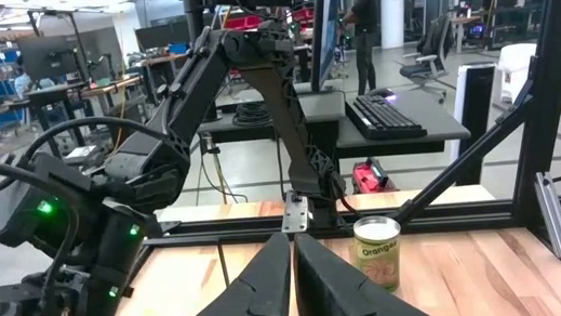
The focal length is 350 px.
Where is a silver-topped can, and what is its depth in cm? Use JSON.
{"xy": [375, 253], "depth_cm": 50.8}
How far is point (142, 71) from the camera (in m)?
5.160
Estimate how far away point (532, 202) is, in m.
0.601
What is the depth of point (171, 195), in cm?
35.5
